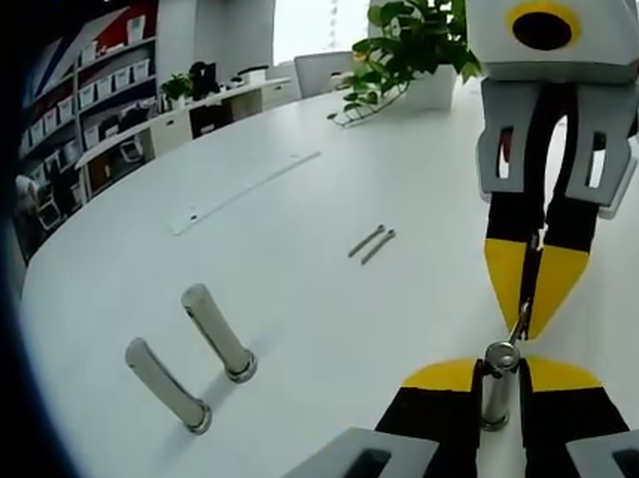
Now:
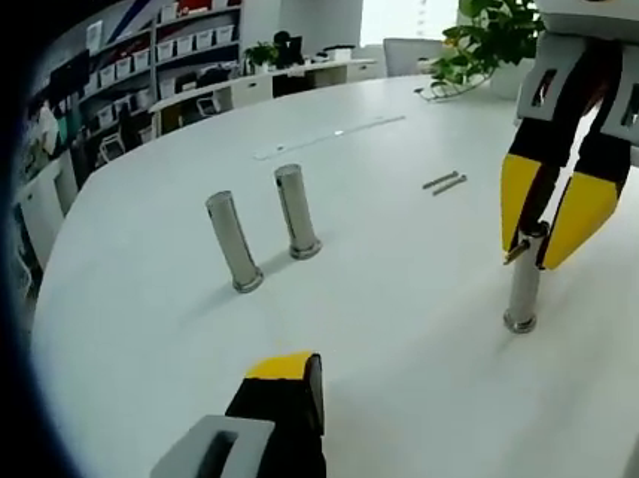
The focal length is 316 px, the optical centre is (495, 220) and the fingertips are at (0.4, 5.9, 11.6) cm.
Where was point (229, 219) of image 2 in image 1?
[151, 368]
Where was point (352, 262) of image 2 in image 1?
[291, 375]
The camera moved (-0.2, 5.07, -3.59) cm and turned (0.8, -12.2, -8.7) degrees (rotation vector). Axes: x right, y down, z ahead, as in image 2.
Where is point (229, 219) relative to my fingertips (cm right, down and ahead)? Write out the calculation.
In image 1: (151, 368)
Lens distortion: too large to triangulate
Depth by eye ≈ 13.9 cm
Right of the camera ≈ -15.9 cm
Down from the camera ≈ -0.1 cm
Offset = (right, down, depth) − fingertips = (-15.9, -0.1, 13.9) − (0.4, 5.9, 11.6) = (-16.3, -6.0, 2.3) cm
Between the fingers? no
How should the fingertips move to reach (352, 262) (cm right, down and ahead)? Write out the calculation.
In image 1: (291, 375)
Lens distortion: too large to triangulate
Depth by eye ≈ 20.3 cm
Right of the camera ≈ -10.0 cm
Down from the camera ≈ 3.0 cm
Offset = (right, down, depth) − fingertips = (-10.0, 3.0, 20.3) − (0.4, 5.9, 11.6) = (-10.4, -2.9, 8.7) cm
Between the fingers? no
